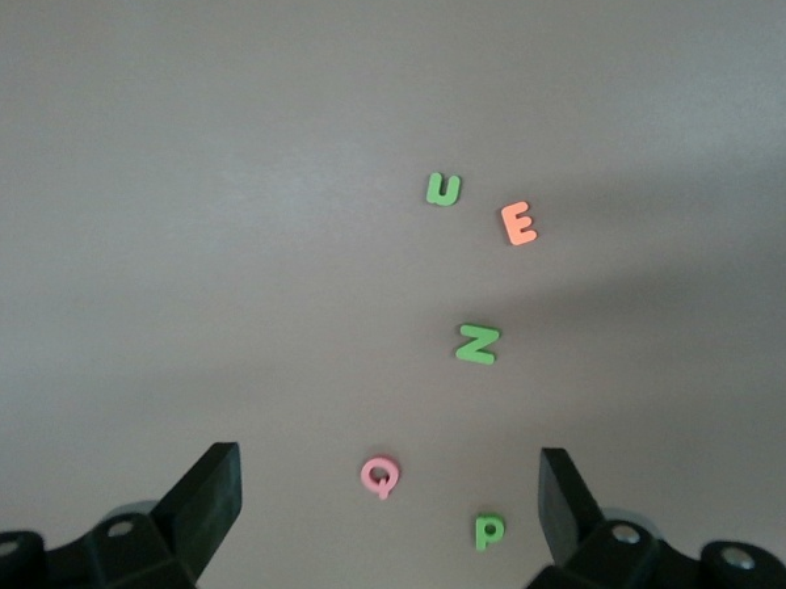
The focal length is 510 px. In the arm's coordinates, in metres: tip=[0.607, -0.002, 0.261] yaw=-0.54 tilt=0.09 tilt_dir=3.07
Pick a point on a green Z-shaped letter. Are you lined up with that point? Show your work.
Green Z-shaped letter: at (484, 336)
Where the gripper would land: (436, 313)
Offset right in the image ≈ 0.039 m
Offset up in the image ≈ -0.019 m
Image right, in the arm's axes = (cos(yaw), sin(yaw)) = (cos(-0.54), sin(-0.54)) = (0.858, -0.514)
Image up, in the arm's axes = (-sin(yaw), cos(yaw)) = (0.514, 0.858)
Move = offset right × image right + offset up × image up = 0.039 × (0.858, -0.514) + (-0.019) × (0.514, 0.858) = (0.024, -0.036) m
New position = tip + move = (0.607, -0.002) + (0.024, -0.036) = (0.631, -0.038) m
Length of the move = √(0.024² + (-0.036)²) = 0.043 m
Lined up (within 0.02 m)? 0.043 ≥ 0.02, so no
